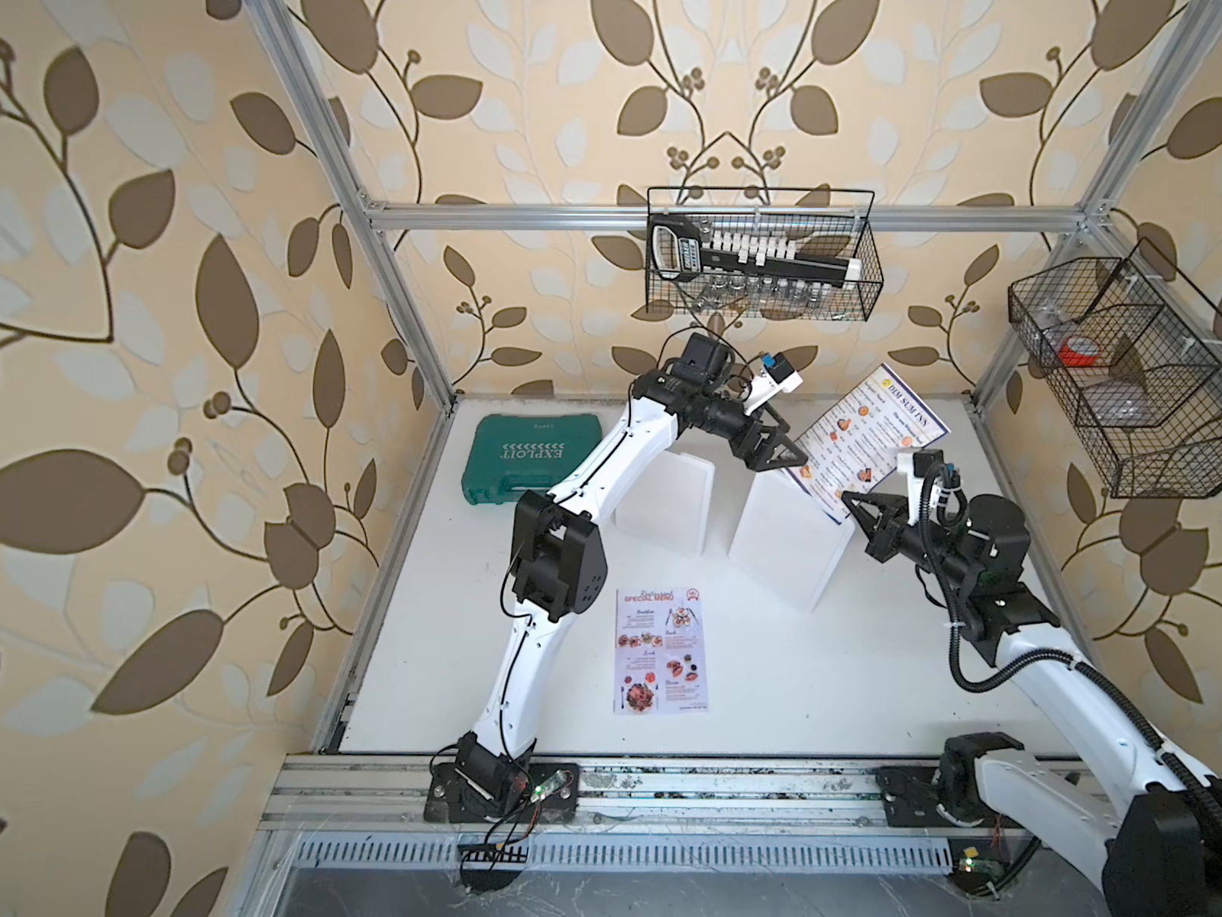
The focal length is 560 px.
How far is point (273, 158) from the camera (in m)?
0.765
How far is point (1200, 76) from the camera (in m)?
0.754
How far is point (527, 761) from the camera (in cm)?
68.8
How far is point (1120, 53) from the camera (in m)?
0.764
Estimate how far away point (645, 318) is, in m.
1.105
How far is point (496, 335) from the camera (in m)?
1.133
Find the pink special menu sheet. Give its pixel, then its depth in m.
(661, 652), 0.881 m
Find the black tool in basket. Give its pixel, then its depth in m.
(681, 244), 0.851 m
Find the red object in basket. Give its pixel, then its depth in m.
(1070, 357), 0.825 m
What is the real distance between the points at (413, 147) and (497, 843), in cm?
100.6
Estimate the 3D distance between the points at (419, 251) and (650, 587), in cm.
71.9
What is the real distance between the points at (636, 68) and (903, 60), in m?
0.369
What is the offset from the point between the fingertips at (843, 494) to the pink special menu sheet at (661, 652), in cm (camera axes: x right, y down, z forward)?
-25.6, 25.6, 10.2
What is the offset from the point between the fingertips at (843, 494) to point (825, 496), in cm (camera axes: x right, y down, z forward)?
-2.0, 0.4, 1.6
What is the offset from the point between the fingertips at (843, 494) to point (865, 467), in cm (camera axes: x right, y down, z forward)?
2.4, -3.7, -2.0
